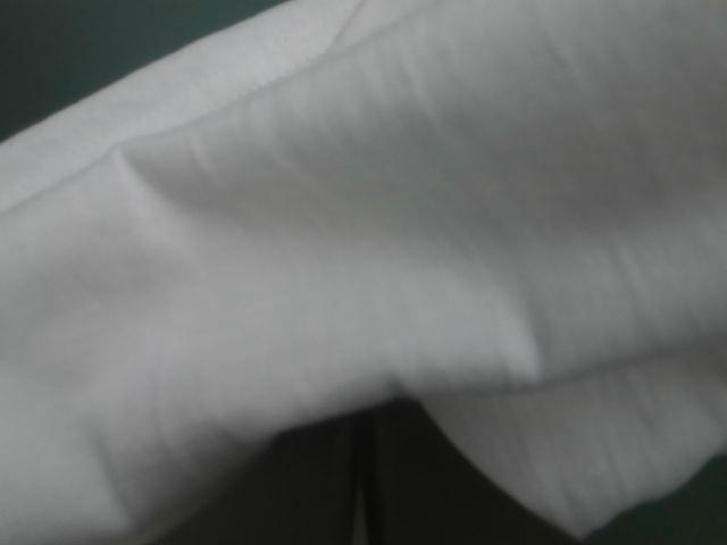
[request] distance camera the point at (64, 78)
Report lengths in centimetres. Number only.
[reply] 12.3
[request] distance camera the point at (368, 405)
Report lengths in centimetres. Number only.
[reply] 9.3
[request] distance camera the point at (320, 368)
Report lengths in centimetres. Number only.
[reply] 9.0
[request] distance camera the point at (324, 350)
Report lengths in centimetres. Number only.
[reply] 9.1
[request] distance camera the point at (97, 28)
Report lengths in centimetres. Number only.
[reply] 12.4
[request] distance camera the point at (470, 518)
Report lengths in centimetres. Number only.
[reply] 6.3
